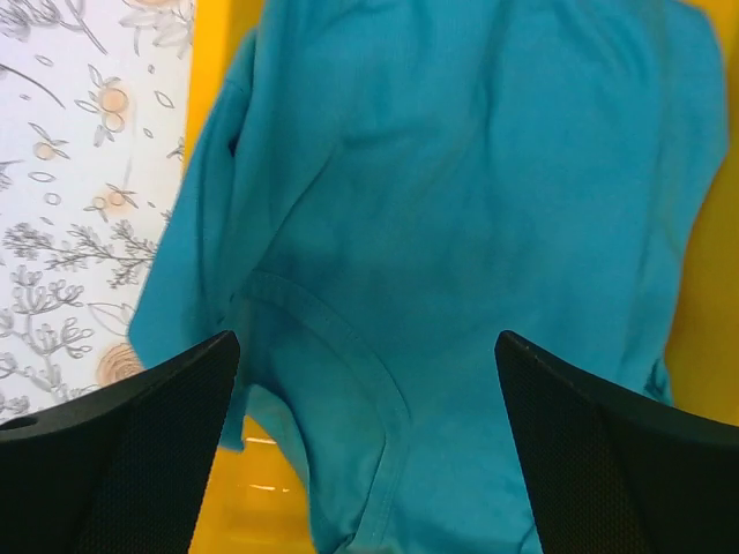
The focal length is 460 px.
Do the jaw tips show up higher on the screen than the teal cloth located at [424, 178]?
no
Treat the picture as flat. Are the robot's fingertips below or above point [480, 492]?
above
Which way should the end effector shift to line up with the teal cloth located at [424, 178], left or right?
right
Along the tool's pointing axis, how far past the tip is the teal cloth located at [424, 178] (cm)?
~9.3 centimeters
